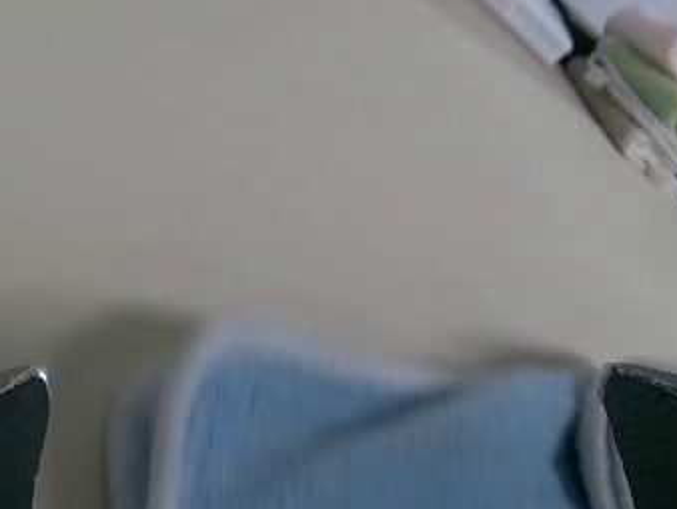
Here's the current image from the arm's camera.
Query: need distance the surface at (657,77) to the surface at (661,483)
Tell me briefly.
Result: Roughly 0.793 m in a straight line.
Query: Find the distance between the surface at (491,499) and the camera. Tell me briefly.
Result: 0.215 m.
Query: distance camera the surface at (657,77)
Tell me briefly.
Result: Roughly 0.810 m from the viewpoint.
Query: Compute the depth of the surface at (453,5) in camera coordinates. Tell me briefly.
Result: Somewhere near 0.666 m.
